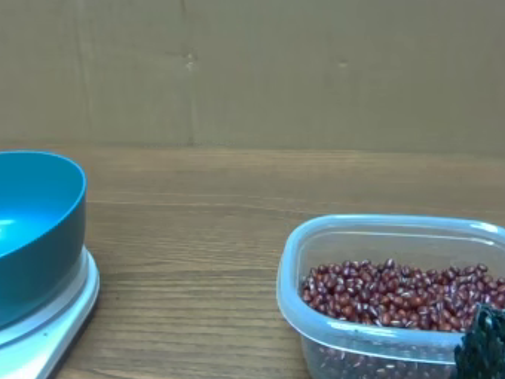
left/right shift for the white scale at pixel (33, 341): left 132 millimeters
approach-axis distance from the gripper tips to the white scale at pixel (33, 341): 164 millimeters
